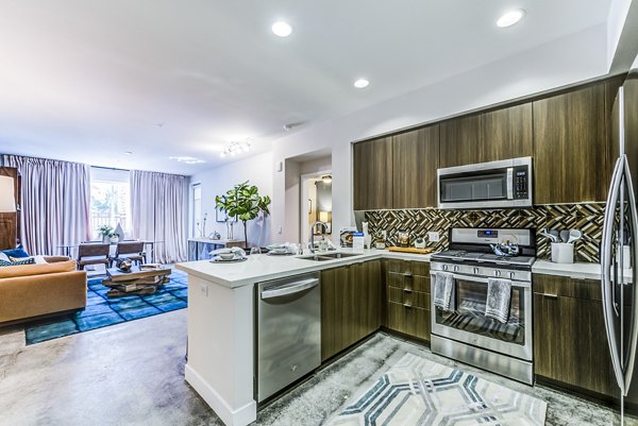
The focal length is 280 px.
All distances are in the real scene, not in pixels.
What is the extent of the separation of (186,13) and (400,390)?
10.4 ft

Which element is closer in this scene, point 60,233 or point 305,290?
point 305,290

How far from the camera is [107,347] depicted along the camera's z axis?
2.88 meters

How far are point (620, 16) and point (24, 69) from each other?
4.74m

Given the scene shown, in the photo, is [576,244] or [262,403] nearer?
[262,403]

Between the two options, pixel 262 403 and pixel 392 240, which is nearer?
pixel 262 403

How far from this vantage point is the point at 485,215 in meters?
2.94

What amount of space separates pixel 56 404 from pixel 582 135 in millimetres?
4455

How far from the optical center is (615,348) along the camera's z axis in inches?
54.5

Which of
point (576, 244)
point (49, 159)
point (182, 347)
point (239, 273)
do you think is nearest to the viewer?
point (239, 273)

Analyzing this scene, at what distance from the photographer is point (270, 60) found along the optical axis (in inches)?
101

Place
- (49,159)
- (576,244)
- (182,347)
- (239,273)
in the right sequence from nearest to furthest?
(239,273), (576,244), (182,347), (49,159)

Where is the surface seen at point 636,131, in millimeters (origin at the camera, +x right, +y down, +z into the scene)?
(1423, -367, 1248)

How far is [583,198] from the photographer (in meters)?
2.22

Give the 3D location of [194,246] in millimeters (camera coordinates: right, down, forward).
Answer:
(-3210, 874, 7152)

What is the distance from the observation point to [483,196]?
106 inches

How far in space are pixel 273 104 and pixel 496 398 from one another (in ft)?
12.0

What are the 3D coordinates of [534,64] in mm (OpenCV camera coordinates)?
(1878, -1298, 2428)

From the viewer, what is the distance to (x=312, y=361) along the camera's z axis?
2.26m

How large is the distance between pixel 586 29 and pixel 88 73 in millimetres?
4391

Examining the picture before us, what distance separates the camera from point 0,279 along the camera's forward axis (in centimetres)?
329

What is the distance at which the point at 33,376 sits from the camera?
2344 millimetres

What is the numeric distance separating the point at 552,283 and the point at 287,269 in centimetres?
200
